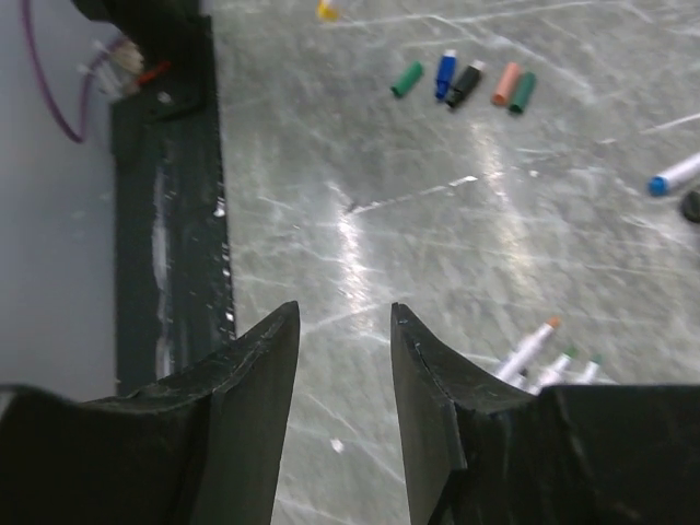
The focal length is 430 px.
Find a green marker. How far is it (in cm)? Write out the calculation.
Position in the image: (411, 76)
Edge pixels: (395, 95), (420, 65)
Size in the image = √((420 − 395)² + (95 − 65)²) = 39 px
Real size ≈ 3.4 cm
Depth = focal length × real size ÷ size in the image = 430 × 3.4 ÷ 39 = 37.5 cm
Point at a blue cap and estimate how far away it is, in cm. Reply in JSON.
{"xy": [657, 185], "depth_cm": 28.2}
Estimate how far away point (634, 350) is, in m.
0.270
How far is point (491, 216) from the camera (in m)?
0.317
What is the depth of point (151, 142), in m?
0.427
